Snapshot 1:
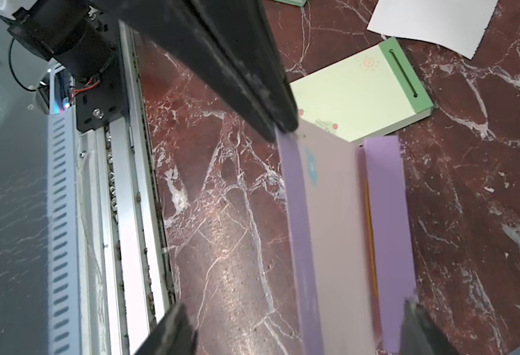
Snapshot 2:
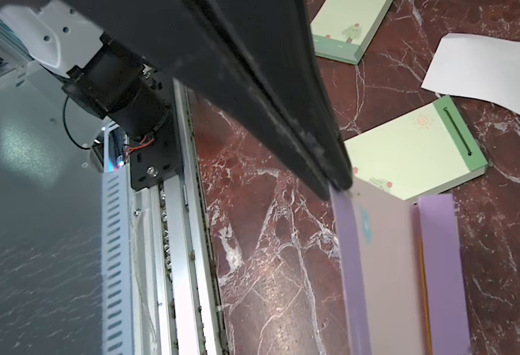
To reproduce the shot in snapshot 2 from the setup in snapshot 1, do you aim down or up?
up
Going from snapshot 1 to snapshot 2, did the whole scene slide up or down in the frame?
down
